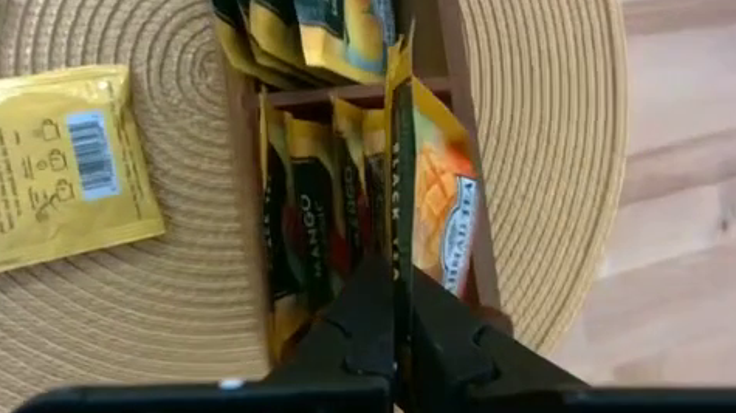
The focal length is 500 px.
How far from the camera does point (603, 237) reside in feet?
0.798

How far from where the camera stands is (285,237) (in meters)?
0.137

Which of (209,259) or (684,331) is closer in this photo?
(209,259)

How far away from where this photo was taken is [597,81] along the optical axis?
242mm

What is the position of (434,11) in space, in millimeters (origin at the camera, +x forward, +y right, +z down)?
(171, 23, -67)

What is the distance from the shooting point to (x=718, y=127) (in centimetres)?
26.6

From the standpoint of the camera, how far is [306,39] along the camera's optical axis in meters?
0.135

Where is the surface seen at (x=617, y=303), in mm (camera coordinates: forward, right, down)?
(247, 120, 47)

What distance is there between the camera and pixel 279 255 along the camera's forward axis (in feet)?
0.446

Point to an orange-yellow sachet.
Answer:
(439, 197)

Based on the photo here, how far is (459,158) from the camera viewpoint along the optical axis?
15.8 centimetres

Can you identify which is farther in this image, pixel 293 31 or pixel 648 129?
pixel 648 129

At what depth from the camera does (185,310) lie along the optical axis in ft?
0.619

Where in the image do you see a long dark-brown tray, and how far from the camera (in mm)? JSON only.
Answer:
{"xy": [447, 3], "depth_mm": 169}

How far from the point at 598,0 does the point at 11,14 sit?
9.86 inches

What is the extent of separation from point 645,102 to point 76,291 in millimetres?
267

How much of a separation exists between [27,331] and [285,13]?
142 millimetres

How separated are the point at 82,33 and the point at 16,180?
58 millimetres

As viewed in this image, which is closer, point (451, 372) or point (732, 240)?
point (451, 372)
